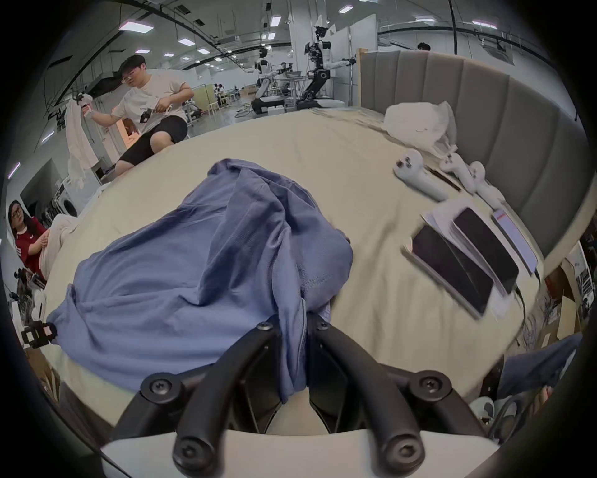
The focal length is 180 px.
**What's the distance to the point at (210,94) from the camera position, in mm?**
around 4234mm

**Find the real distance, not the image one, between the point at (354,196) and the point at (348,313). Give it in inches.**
around 7.5in

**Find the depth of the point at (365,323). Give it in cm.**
around 15.4cm

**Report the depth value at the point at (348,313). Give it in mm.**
around 163mm

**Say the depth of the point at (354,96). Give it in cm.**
around 242.2cm

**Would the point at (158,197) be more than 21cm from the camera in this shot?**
yes

